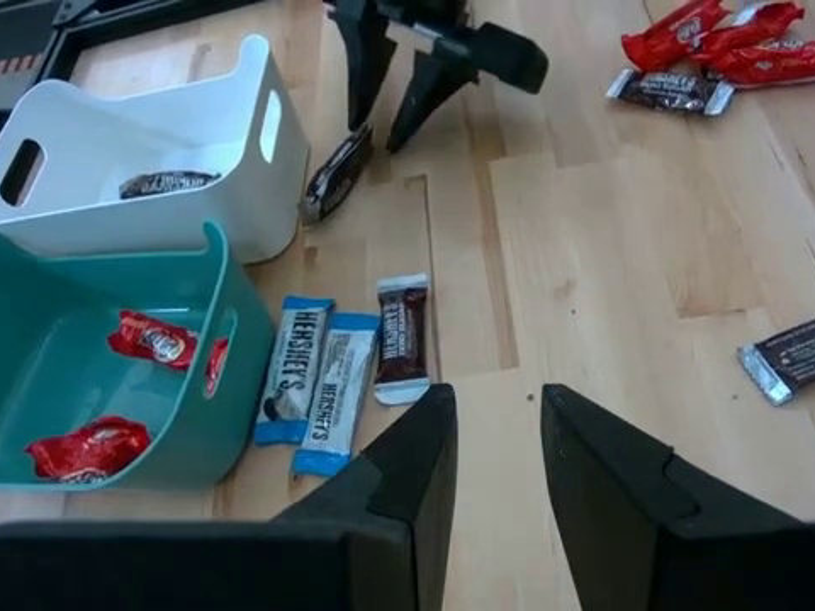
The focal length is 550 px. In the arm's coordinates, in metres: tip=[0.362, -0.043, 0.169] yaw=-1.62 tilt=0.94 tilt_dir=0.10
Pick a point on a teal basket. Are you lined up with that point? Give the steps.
Teal basket: pixel (24, 375)
Spot straight below the gripper: (547, 553)
Offset right in the image ≈ -0.329 m
Offset up in the image ≈ 0.117 m
Image right, in the arm's axes = (cos(yaw), sin(yaw)) = (cos(-1.62), sin(-1.62)) = (-0.049, -0.999)
Image up, in the arm's axes = (-sin(yaw), cos(yaw)) = (0.999, -0.049)
Move = offset right * image right + offset up * image up = -0.329 * (-0.049, -0.999) + 0.117 * (0.999, -0.049) = (0.133, 0.323) m
Goal = tip + move = (0.362, -0.043) + (0.133, 0.323) = (0.495, 0.280) m
Length of the move = sqrt(0.133^2 + 0.323^2) = 0.349 m
Lined up (within 0.02 m)? 0.349 >= 0.02, so no
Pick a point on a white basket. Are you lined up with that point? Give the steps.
White basket: pixel (213, 126)
Spot straight below the gripper: (547, 553)
Offset right in the image ≈ -0.225 m
Offset up in the image ≈ 0.309 m
Image right, in the arm's axes = (cos(yaw), sin(yaw)) = (cos(-1.62), sin(-1.62)) = (-0.049, -0.999)
Image up, in the arm's axes = (-sin(yaw), cos(yaw)) = (0.999, -0.049)
Move = offset right * image right + offset up * image up = -0.225 * (-0.049, -0.999) + 0.309 * (0.999, -0.049) = (0.320, 0.210) m
Goal = tip + move = (0.362, -0.043) + (0.320, 0.210) = (0.682, 0.167) m
Length of the move = sqrt(0.320^2 + 0.210^2) = 0.383 m
Lined up (within 0.02 m)? 0.383 >= 0.02, so no
